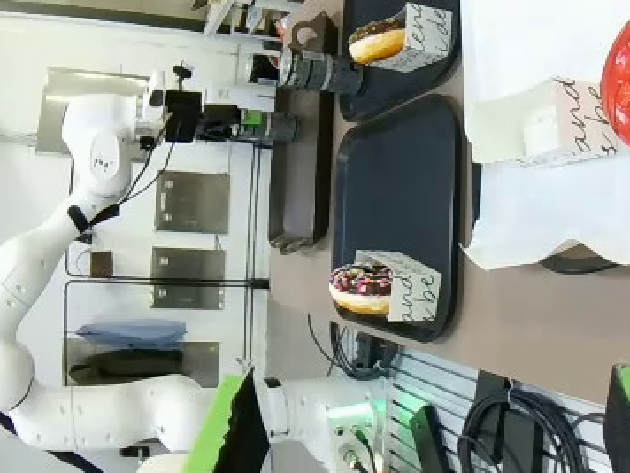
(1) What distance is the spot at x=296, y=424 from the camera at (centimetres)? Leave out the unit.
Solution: 116.3
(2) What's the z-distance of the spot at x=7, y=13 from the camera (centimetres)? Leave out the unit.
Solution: 394.6
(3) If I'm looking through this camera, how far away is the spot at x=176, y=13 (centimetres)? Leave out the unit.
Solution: 428.7
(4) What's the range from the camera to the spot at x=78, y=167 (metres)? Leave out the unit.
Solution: 1.020
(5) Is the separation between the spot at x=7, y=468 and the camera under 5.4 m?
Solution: Yes
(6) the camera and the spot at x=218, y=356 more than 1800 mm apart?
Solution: Yes
